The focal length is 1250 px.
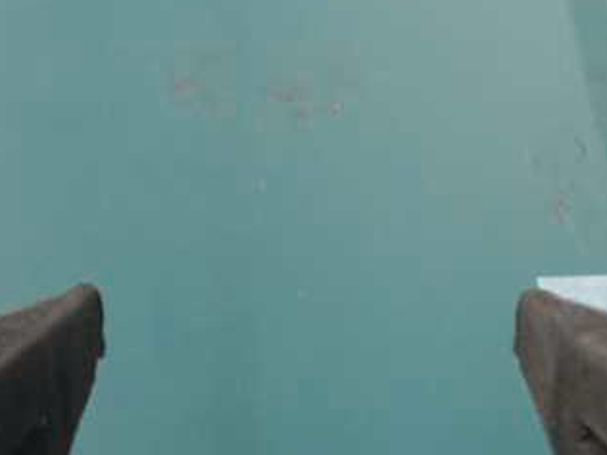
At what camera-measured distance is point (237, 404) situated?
0.969ft

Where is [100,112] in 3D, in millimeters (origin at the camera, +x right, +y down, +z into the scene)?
(-57, -33, 355)

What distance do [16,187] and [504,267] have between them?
13.1 centimetres

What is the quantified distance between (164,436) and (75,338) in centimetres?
15.0

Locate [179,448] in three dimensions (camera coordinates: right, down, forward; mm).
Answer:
(-29, 51, 286)

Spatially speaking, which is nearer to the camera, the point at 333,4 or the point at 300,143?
the point at 300,143

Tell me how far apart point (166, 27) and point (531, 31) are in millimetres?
113

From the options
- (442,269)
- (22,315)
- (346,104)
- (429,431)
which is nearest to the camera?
(22,315)

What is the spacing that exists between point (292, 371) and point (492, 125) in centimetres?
10.5

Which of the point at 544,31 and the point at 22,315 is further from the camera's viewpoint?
the point at 544,31

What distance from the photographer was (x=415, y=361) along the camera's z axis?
30.7 cm

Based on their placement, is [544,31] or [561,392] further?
[544,31]

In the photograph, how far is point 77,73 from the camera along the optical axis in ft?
1.194

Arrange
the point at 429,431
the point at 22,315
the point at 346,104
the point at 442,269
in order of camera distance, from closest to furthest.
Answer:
the point at 22,315
the point at 429,431
the point at 442,269
the point at 346,104

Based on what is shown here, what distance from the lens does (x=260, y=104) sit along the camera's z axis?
362mm

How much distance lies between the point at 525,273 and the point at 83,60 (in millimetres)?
143

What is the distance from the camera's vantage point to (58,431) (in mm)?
137

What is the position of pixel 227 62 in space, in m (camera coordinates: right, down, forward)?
(-0.023, -0.049, 0.372)

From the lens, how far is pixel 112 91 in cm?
36.1

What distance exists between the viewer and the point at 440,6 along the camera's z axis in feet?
1.298

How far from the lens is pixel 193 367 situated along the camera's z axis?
30.1cm

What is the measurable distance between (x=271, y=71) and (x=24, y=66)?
0.072m

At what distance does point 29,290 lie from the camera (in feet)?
1.024
